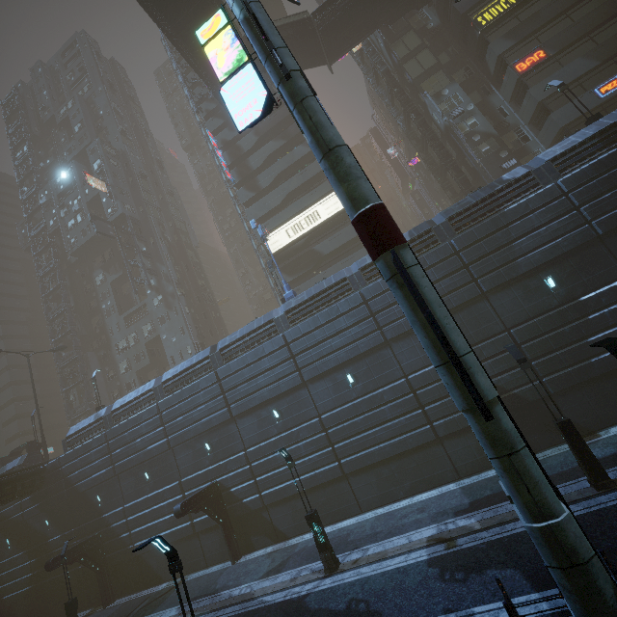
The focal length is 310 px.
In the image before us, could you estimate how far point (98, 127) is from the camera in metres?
53.0

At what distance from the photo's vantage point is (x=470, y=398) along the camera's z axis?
18.7 ft

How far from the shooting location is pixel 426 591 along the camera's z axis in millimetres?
10164

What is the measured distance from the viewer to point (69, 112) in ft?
179

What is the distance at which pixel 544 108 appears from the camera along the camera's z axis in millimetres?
26500

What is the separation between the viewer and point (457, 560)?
1089cm

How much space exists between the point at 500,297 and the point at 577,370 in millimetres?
4943

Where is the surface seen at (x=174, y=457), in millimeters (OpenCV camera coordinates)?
(-10090, 11256, 23312)

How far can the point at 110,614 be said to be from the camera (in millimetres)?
21062

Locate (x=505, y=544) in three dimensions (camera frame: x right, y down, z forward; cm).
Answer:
(677, 809, 1059)

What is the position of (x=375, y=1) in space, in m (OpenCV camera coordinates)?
(6.49, -29.75, 29.89)

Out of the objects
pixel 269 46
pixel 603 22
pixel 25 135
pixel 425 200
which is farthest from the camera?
pixel 25 135

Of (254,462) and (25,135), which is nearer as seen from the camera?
(254,462)

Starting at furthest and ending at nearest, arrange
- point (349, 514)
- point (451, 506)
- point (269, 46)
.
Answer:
1. point (349, 514)
2. point (451, 506)
3. point (269, 46)

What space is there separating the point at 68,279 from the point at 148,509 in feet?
137

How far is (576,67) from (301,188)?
85.1ft

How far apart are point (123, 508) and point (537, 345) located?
3084 centimetres

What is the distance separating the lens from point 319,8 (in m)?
29.1

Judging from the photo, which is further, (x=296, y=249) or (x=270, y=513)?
(x=296, y=249)

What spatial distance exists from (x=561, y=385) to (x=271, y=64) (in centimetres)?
1870

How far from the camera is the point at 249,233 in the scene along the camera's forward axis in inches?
1647

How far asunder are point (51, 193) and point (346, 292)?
188 feet

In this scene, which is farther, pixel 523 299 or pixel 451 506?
pixel 523 299
